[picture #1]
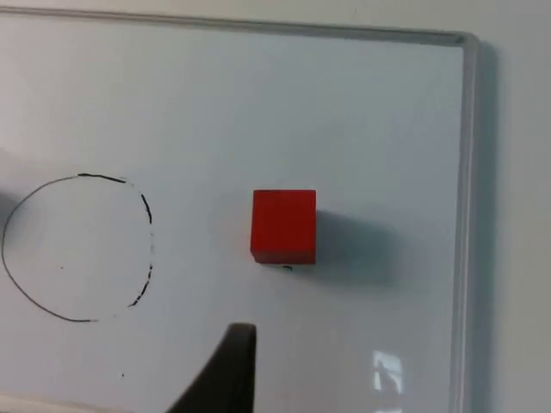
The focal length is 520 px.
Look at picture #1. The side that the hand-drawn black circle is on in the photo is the left.
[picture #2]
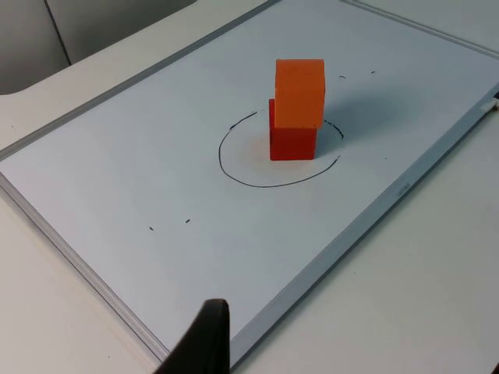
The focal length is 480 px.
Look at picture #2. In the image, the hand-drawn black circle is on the right.
